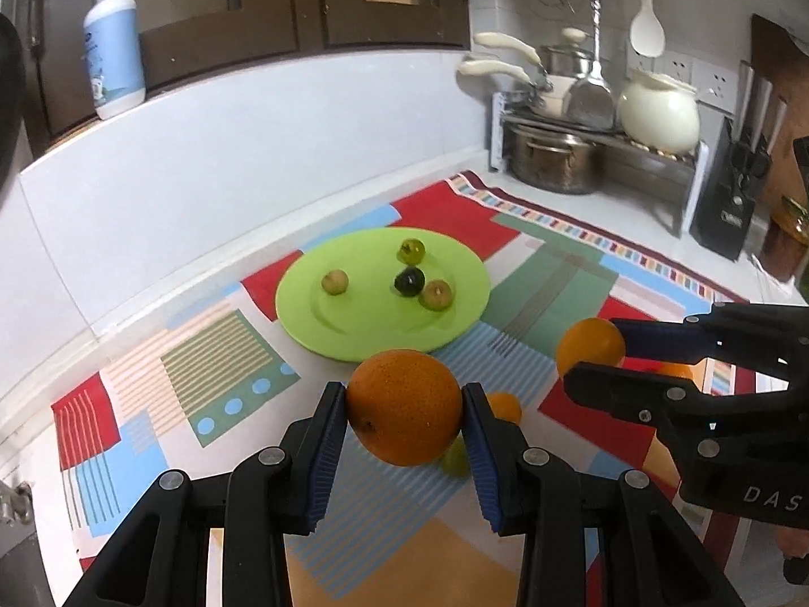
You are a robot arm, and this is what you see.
A slot cut to match the width of the pot located at <559, 163> is used for the large orange located at <405, 403>. Is the slot too narrow or too wide for it?
=> too wide
Comparing the large orange located at <405, 403> with the pot located at <559, 163>, is it an error to call the large orange located at <405, 403> the smaller one?
=> no
